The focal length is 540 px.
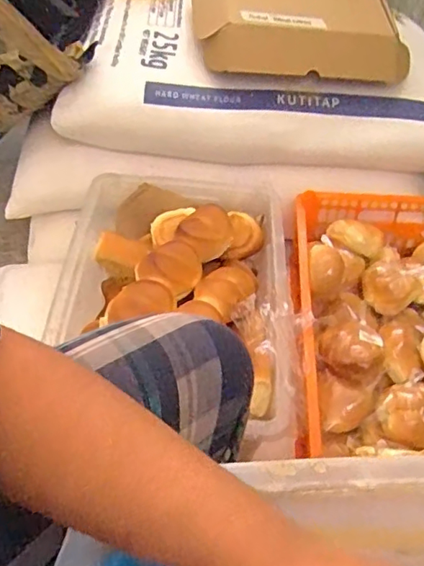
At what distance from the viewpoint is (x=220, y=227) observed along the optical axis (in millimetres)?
764

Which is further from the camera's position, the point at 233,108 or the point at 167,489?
the point at 233,108

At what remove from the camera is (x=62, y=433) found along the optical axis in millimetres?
271

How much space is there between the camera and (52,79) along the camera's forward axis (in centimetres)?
77.4

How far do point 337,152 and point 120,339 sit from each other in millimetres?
550

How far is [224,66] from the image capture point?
2.637 ft

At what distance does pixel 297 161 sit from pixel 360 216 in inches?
5.33

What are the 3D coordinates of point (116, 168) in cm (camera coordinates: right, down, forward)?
(-15.4, -18.6, 87.2)

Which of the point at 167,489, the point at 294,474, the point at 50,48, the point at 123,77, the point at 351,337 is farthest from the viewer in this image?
the point at 123,77

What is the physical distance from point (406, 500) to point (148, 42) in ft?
2.545

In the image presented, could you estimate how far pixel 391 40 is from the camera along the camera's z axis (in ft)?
2.625

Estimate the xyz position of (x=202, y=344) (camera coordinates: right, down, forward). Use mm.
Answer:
(-7, 50, 448)

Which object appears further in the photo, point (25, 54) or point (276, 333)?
point (25, 54)

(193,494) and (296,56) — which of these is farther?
(296,56)

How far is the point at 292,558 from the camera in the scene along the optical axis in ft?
0.810

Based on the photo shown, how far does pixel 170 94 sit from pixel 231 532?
68.8 cm

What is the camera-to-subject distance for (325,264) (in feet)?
2.285

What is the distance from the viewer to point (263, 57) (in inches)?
31.36

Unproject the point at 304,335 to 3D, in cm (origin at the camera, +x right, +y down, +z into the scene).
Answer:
(11.6, 6.6, 67.2)

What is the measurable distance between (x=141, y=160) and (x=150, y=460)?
668mm

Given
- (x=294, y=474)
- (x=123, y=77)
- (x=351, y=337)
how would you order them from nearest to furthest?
(x=294, y=474), (x=351, y=337), (x=123, y=77)

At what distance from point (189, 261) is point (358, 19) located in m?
0.519

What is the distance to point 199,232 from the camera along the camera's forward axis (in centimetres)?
75.5
